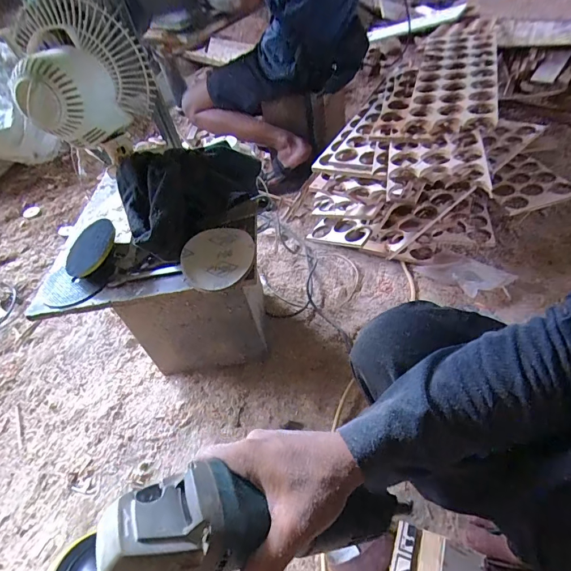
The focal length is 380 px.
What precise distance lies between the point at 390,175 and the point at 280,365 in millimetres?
443

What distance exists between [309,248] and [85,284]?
1.944 feet

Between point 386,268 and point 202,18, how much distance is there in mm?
845

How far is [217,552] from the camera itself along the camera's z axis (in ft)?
0.80

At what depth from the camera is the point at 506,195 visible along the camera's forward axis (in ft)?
3.08

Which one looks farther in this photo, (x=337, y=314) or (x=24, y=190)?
(x=24, y=190)

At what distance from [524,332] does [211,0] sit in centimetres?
107.5

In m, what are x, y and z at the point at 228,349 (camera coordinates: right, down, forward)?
(-0.109, 0.124, 0.730)

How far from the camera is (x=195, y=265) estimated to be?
49.6cm

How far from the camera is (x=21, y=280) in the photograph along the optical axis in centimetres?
102.5

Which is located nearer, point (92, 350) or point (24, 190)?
point (92, 350)

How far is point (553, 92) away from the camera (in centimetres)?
112.9

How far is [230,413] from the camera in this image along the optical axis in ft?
2.31

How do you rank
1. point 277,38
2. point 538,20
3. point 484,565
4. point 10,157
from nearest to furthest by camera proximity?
1. point 484,565
2. point 277,38
3. point 538,20
4. point 10,157

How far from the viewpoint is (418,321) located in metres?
0.40

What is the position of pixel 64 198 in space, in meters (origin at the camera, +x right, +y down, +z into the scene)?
(-0.721, -0.284, 1.241)

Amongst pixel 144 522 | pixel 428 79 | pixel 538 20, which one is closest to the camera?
pixel 144 522

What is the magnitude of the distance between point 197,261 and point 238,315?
19.3 cm

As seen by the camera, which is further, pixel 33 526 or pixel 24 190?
pixel 24 190

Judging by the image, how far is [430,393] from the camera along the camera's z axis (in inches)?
12.26

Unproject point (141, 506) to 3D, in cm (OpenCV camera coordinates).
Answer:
(-9.5, 14.6, 25.2)

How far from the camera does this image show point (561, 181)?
37.03 inches

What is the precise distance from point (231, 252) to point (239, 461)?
0.914 feet
